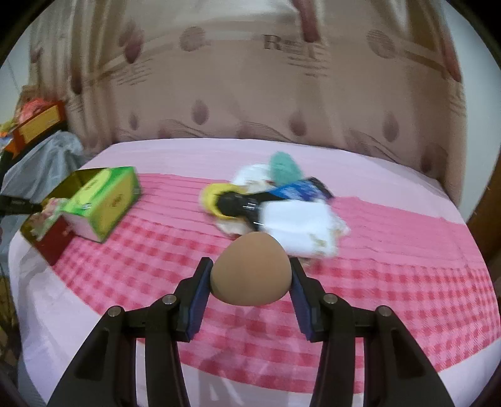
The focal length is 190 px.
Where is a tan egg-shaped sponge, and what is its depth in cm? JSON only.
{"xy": [251, 274], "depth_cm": 8.5}
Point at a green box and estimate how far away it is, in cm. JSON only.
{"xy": [100, 204], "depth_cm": 21.9}
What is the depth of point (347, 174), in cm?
35.8
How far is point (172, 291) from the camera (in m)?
0.180
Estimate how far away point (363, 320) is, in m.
0.057
